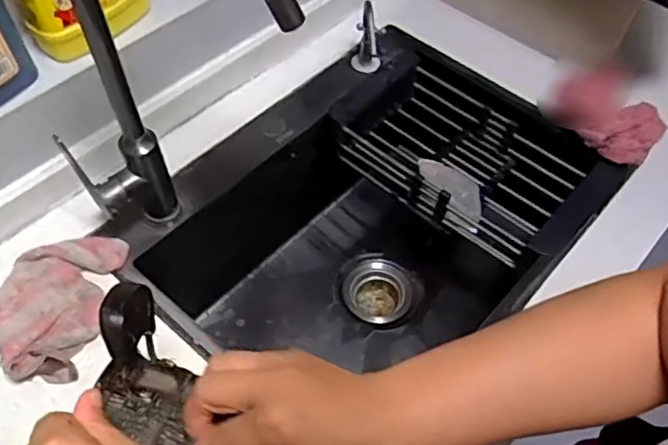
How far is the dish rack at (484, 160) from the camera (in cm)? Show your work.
Opposite edges: (342, 98), (551, 219)
Physical size ≈ 35.4 cm
Size in pixels = √((551 − 342)² + (219 − 98)²) = 241 px
Focal length ≈ 610 px
Depth = focal length × physical size ÷ size in pixels = 610 × 35.4 ÷ 241 = 89.6 cm
